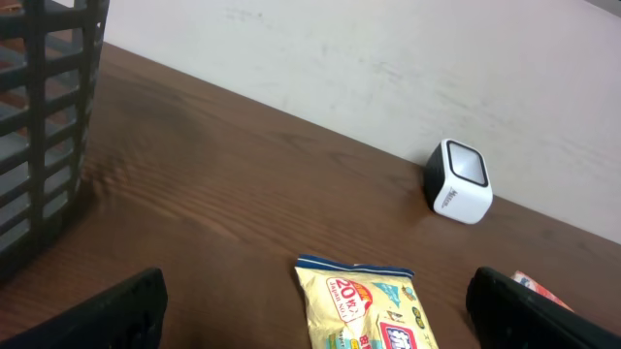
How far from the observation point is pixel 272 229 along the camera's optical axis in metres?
0.345

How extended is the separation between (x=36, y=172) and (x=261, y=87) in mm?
445

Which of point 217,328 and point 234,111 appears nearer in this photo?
point 217,328

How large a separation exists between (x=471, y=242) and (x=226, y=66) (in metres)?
0.508

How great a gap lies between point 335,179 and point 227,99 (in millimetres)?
246

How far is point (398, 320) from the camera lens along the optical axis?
0.261 meters

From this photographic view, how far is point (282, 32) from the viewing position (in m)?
0.536

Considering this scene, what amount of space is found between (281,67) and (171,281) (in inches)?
16.69

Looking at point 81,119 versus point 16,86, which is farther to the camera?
point 81,119

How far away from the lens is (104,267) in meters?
0.243

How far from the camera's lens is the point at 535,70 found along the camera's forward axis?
20.96 inches

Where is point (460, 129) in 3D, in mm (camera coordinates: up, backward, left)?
(87, -597, -281)

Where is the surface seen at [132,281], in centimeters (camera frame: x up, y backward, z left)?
(-2.8, -8.3, 4.8)

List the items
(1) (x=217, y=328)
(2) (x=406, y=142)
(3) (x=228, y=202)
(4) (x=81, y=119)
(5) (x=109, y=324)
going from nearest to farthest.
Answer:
(5) (x=109, y=324) → (4) (x=81, y=119) → (1) (x=217, y=328) → (3) (x=228, y=202) → (2) (x=406, y=142)

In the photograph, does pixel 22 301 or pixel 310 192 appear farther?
pixel 310 192

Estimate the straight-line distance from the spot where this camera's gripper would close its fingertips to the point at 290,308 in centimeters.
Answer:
19.8

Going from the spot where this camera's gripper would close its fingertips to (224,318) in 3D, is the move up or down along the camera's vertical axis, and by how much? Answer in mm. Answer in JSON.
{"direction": "down", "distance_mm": 79}

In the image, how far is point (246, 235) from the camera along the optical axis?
1.061 feet

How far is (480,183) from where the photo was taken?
49.4 centimetres

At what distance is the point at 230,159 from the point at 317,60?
0.256 m

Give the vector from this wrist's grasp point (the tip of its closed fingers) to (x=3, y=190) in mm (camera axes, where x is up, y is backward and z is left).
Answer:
(26, -71, 164)

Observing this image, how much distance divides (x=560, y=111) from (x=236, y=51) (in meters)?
0.594

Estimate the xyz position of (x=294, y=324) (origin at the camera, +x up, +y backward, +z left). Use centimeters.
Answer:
(-12.5, -26.4, 1.5)

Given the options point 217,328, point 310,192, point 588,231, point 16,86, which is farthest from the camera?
point 588,231

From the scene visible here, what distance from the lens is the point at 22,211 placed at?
187 mm

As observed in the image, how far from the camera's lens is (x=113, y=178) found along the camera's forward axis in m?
0.317

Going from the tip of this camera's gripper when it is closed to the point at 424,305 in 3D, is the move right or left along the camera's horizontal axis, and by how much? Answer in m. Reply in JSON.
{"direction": "right", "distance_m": 0.122}
